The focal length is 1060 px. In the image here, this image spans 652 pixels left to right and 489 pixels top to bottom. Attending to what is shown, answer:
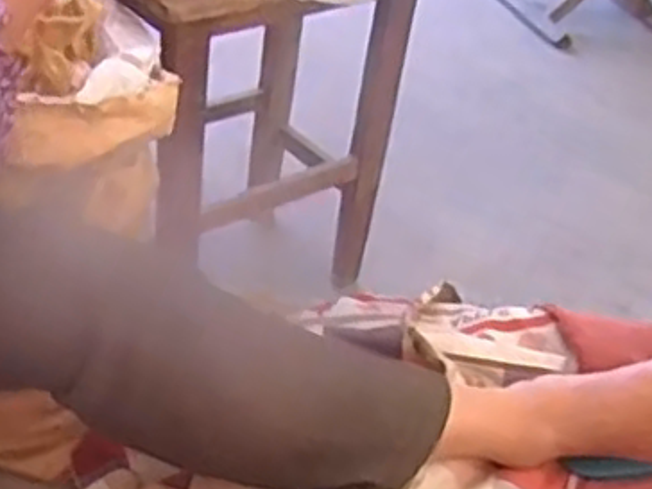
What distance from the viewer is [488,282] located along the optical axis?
4.727 feet

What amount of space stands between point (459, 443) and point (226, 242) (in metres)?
0.642

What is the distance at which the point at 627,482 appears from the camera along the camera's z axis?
0.884m

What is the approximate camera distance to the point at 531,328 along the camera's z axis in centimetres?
102.6

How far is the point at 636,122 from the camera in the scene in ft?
5.935

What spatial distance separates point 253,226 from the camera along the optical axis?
4.742ft

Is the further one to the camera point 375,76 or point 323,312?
point 375,76

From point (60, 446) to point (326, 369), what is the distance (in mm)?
389

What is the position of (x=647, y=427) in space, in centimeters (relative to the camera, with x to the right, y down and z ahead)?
(25.2, 14.5, 85.7)

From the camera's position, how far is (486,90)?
1.759 m

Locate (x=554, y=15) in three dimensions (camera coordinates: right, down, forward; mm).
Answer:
(436, -441, 2107)

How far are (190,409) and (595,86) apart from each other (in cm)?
133.3

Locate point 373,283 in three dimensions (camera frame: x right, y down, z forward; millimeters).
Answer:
(59, 52, 1379)

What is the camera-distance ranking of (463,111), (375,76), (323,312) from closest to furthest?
(323,312), (375,76), (463,111)

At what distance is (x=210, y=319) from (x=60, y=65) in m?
0.309

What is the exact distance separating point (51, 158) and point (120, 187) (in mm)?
95

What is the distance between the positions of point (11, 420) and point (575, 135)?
106.0cm

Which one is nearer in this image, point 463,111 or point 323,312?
point 323,312

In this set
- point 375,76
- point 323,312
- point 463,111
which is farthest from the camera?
point 463,111

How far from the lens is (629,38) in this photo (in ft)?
6.890

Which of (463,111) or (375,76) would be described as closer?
(375,76)

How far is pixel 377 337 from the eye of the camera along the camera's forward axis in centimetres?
100.9

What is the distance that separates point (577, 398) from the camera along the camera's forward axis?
85.2cm
